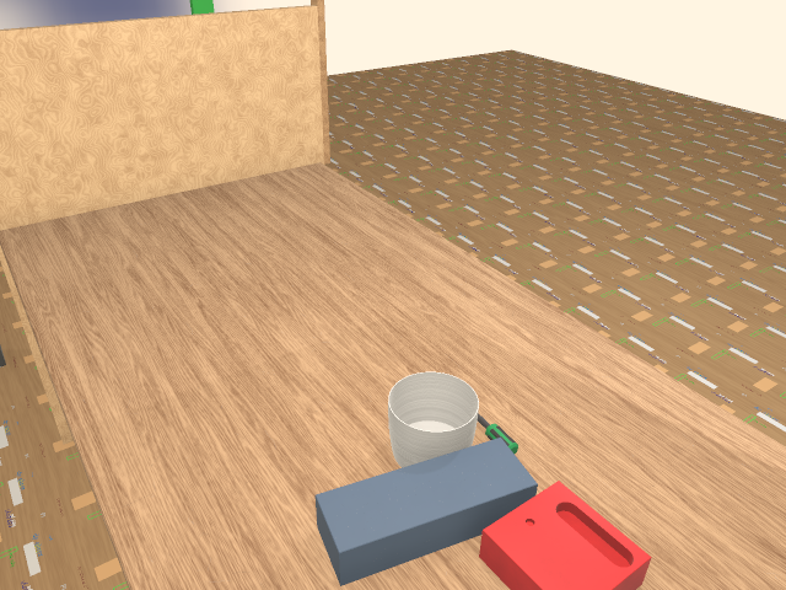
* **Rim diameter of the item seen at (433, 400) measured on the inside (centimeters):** 12 centimetres
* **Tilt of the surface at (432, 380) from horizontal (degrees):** 89 deg
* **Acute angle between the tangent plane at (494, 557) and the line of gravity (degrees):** 0 deg
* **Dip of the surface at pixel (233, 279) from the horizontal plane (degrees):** 0 deg
